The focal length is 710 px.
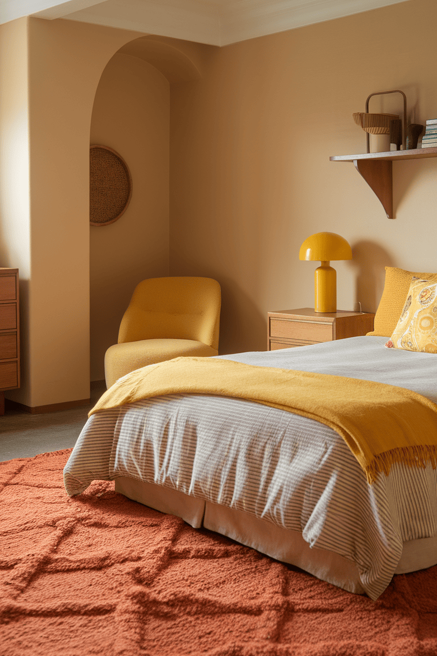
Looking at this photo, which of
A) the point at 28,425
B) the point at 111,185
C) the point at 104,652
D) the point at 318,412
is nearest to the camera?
the point at 104,652

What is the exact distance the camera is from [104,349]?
5389 millimetres

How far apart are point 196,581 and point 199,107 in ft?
13.1

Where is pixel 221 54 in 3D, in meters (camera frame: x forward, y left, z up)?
(5.14, -0.02, 1.98)

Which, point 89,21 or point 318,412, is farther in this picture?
point 89,21

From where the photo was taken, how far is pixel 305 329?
4.24 metres

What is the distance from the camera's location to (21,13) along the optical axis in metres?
4.33

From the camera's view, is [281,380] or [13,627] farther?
[281,380]

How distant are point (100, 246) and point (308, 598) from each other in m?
3.66

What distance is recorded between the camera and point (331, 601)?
2.11m

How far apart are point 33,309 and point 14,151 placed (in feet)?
3.32

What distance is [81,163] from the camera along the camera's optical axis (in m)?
4.66

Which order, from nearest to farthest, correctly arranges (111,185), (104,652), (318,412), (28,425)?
(104,652) → (318,412) → (28,425) → (111,185)

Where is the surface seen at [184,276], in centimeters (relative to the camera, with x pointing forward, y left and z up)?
(558, 27, 41)

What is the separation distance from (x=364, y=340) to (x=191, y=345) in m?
1.29

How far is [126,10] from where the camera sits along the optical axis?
458 cm

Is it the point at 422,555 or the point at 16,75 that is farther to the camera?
the point at 16,75

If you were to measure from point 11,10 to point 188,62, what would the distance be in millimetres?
1340

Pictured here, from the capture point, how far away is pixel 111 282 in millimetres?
5391

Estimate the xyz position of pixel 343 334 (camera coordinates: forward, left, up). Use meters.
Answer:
(4.15, -0.73, -0.04)

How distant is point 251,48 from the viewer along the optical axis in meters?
4.92

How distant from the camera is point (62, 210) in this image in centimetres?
459

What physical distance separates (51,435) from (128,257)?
184 centimetres
